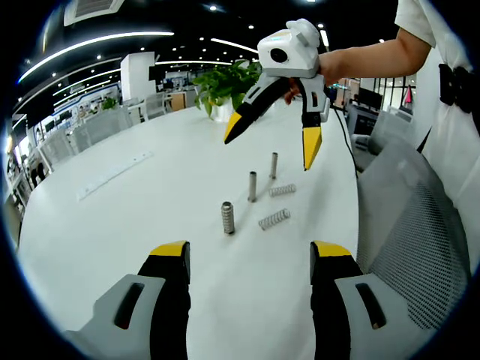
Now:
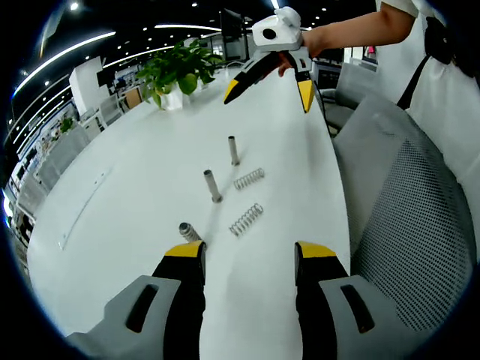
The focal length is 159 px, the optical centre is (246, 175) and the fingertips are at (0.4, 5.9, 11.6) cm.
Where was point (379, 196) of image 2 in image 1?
[391, 233]
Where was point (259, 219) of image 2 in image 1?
[285, 222]
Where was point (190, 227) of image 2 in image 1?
[231, 207]
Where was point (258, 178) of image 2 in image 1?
[290, 191]
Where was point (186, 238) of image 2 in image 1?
[224, 214]
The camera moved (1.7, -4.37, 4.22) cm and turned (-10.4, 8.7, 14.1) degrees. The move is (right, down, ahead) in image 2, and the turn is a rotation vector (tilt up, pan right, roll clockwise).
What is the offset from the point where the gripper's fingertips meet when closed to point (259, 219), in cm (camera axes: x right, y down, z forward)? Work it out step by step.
Same point in image 1: (285, 222)
Lens distortion: small
Corrected for the turn = (285, 222) rotated by (10.4, -8.7, -14.1) degrees = (266, 184)
Shift in y = 184 - 219 = -35 px
Pixels from centre = 184 - 175 = 9 px
Depth = (focal length * move down - pixels from centre * move ahead) / shift = (159 * (-4.37) - 9 * 4.22) / (-35) = (-694.83 - 37.98) / (-35) = -732.81 / (-35) = 20.9 cm
Right of the camera = (x - centre x) * depth / focal length = (259 - 246) * 20.9 / 159 = 1.7 cm
Down from the camera = (y - centre y) * depth / focal length = (219 - 175) * 20.9 / 159 = 5.8 cm
Offset = (right, down, depth) - fingertips = (1.7, 5.8, 20.9) - (0.4, 5.9, 11.6) = (1.3, -0.1, 9.3) cm
Would closing now pinch that exact spot? no
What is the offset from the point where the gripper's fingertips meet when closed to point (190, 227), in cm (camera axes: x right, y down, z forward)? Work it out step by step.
Same point in image 1: (231, 207)
Lens distortion: too large to triangulate
Depth ~ 15.2 cm
Right of the camera ~ -5.9 cm
Down from the camera ~ 5.4 cm
Offset = (right, down, depth) - fingertips = (-5.9, 5.4, 15.2) - (0.4, 5.9, 11.6) = (-6.3, -0.5, 3.6) cm
Would closing now pinch that exact spot? no
